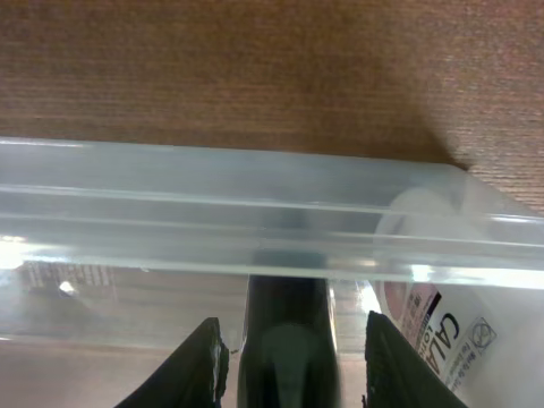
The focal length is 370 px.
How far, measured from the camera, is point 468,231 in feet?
0.426

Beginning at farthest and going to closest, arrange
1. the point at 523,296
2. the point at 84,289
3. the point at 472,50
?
the point at 84,289 → the point at 472,50 → the point at 523,296

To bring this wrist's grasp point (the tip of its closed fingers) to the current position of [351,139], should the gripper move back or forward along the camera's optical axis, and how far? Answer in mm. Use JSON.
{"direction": "forward", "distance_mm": 61}

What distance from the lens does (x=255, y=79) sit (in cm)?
14.8

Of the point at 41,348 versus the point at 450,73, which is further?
the point at 41,348

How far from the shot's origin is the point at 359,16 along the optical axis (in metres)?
0.137

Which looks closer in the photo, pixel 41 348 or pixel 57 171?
pixel 57 171

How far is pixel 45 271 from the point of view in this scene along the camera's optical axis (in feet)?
0.617

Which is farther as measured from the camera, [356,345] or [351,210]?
[356,345]

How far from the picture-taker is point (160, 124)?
15.6cm

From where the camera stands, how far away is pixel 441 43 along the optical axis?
13.9 centimetres

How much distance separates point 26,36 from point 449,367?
188 mm

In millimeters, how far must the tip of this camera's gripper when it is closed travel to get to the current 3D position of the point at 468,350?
49

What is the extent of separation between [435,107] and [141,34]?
12.1 centimetres

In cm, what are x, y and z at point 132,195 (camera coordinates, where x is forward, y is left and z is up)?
(15.4, 5.8, 0.4)

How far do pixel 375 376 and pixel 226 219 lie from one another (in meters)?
0.093

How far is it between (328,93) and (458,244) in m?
0.076

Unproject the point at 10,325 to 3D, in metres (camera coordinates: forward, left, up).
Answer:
(0.203, 0.144, -0.067)

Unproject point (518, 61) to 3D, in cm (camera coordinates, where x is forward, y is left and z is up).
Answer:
(14.1, -9.7, 5.6)

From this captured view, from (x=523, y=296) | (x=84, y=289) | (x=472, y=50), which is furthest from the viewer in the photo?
(x=84, y=289)

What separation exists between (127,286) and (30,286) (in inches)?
2.04

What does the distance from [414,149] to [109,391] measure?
0.218 metres

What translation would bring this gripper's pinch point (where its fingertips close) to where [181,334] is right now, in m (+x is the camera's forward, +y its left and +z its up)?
(0.106, 0.051, -0.037)

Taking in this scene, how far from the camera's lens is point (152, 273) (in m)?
0.186

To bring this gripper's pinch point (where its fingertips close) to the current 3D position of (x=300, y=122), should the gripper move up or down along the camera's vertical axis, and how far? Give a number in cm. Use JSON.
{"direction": "up", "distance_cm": 6.8}

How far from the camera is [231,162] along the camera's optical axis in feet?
0.523

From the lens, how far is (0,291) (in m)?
0.194
